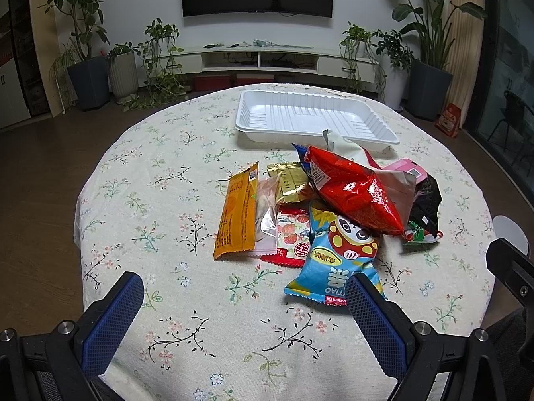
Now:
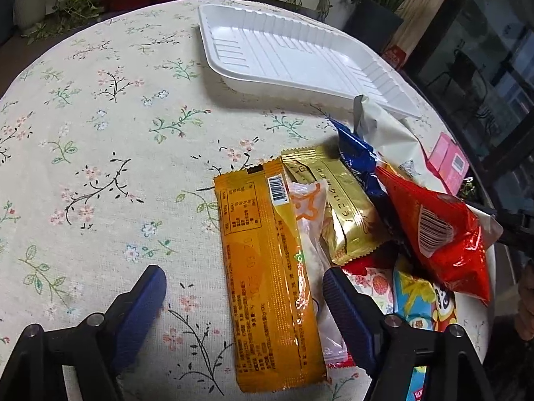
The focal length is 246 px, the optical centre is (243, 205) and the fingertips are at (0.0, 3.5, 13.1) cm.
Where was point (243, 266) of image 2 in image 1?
[228, 204]
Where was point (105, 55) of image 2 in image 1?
[185, 122]
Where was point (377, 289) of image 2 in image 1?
[300, 220]
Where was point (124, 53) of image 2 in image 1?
[196, 122]
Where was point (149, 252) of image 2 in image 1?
[188, 198]
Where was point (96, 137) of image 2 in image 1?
[175, 159]
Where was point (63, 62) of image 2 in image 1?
[160, 124]
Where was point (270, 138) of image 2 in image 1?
[265, 162]
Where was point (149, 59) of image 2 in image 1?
[210, 126]
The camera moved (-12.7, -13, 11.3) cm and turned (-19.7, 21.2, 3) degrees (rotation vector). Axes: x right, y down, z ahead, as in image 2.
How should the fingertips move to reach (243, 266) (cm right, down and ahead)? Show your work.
In image 1: (228, 204)
Lens distortion: small
Corrected for the turn = (228, 204) rotated by (19.7, -21.2, -3) degrees = (122, 114)
Disparity in y = 114 - 266 = -152 px
Pixels from centre = 114 - 205 = -91 px
Depth = (focal length * move down - pixels from centre * move ahead) / disparity = (246 * (-13) - (-91) * 11.3) / (-152) = (-3198 - (-1028.3)) / (-152) = -2169.7 / (-152) = 14.3 cm
Right of the camera = (x - centre x) * depth / focal length = (243 - 243) * 14.3 / 246 = 0.0 cm
Down from the camera = (y - centre y) * depth / focal length = (266 - 205) * 14.3 / 246 = 3.5 cm
From the fingertips = (right, down, depth) - fingertips = (0.0, 3.5, 14.3) - (0.0, 3.5, 13.1) = (0.0, 0.0, 1.2) cm
Between the fingers? maybe
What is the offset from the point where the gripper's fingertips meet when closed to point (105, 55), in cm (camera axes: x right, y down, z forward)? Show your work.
In image 1: (185, 122)
Lens distortion: too large to triangulate
Depth ≈ 18.2 cm
Right of the camera ≈ -13.7 cm
Down from the camera ≈ -14.8 cm
From the fingertips = (right, down, depth) - fingertips = (-13.7, -14.8, 18.2) - (0.0, 3.5, 13.1) = (-13.7, -18.3, 5.1) cm
Between the fingers? no
